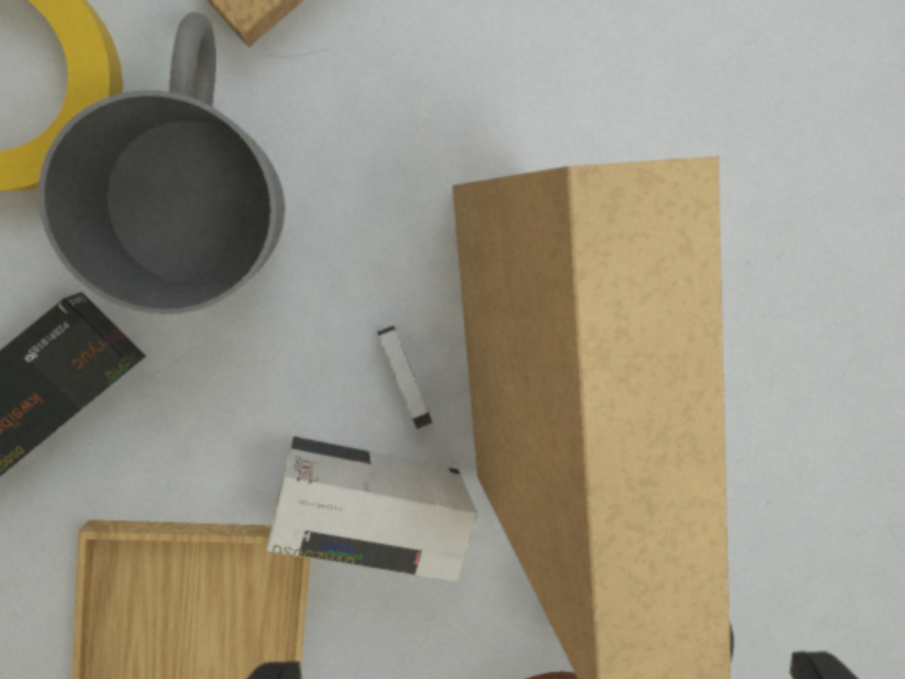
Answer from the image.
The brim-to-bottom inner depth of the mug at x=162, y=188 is 3 inches.
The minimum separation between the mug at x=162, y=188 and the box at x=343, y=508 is 3 inches.
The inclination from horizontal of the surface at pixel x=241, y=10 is 0°.
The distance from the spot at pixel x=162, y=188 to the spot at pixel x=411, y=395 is 7 inches.
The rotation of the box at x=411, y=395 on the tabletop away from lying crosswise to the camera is 69°.
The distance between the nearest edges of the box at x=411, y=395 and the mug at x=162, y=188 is 3 inches.
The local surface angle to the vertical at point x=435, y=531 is 90°.
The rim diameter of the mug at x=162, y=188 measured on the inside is 3 inches.
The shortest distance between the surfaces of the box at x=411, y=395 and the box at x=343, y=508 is 1 inch.
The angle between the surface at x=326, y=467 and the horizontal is 90°.
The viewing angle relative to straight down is 12°.
